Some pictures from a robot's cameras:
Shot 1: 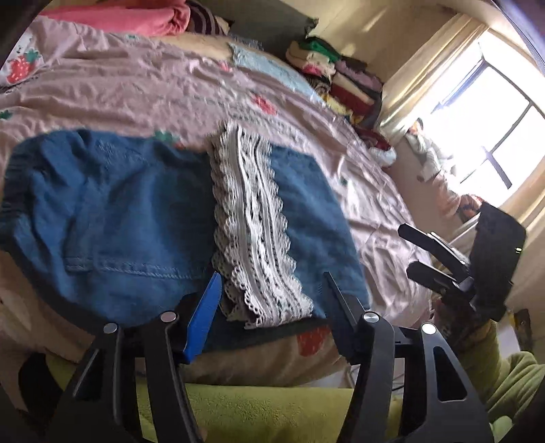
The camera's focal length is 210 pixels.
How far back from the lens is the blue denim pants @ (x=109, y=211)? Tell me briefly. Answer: 4.2 inches.
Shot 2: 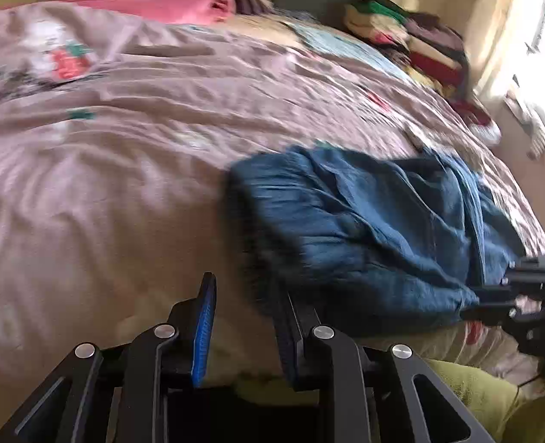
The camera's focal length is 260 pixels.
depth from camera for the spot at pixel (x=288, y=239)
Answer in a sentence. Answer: It's roughly 5.7 inches from the lens.
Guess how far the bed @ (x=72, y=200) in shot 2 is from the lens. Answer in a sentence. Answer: It's 6.1 inches away.
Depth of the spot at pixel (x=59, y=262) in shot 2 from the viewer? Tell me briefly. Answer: Roughly 5.2 inches from the viewpoint.
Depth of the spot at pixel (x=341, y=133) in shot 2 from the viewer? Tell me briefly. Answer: 12.6 inches, roughly.
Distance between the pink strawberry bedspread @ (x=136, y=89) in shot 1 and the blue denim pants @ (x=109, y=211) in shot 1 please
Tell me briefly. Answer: Around 9.3 inches.
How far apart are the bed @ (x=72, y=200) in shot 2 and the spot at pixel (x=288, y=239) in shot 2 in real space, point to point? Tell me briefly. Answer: About 6.3 inches apart.
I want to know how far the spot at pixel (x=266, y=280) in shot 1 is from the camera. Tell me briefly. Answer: 5.8 inches, roughly.
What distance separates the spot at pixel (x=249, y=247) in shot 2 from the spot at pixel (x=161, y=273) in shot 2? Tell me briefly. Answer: Looks like 2.4 inches.
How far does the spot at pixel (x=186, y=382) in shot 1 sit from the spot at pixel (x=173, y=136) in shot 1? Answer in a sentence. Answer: The distance is about 9.7 inches.
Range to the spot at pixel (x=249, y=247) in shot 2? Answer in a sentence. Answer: Its depth is about 6.8 inches.
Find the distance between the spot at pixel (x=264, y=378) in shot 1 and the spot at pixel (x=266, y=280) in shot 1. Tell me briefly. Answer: 4.1 inches
